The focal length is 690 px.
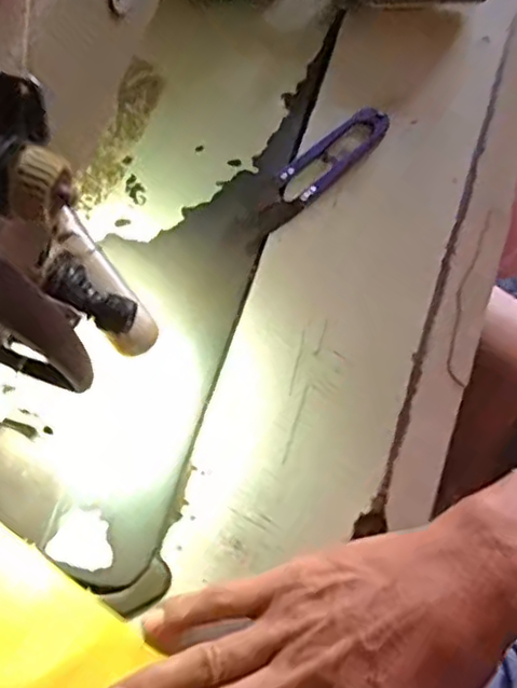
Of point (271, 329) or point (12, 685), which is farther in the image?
point (271, 329)

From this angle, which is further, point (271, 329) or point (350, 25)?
point (350, 25)

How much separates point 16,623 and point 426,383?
0.748 feet

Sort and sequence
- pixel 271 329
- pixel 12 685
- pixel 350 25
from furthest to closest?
pixel 350 25
pixel 271 329
pixel 12 685

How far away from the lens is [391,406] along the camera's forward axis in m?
0.34

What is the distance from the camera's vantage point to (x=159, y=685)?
281mm

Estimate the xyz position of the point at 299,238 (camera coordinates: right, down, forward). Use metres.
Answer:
(0.021, -0.055, 0.361)

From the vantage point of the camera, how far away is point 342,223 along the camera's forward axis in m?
0.36

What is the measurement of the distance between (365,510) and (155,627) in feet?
0.36

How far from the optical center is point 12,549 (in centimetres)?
31.4

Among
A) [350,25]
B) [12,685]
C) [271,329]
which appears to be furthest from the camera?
[350,25]

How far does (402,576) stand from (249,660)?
7.1cm

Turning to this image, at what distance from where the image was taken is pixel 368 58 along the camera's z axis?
38.7cm

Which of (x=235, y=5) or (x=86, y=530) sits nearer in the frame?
(x=86, y=530)

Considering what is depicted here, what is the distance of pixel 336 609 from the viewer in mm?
282

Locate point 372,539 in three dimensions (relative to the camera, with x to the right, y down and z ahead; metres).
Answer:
(0.050, 0.085, 0.302)

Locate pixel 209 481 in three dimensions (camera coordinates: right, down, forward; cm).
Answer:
(-2.4, 6.6, 32.9)

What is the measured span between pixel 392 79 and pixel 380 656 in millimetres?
294

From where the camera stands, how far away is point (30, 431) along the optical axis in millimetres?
328

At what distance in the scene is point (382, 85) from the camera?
1.267ft

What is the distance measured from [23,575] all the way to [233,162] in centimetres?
23.5

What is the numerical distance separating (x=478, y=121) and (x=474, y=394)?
0.21 metres

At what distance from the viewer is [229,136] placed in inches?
14.92
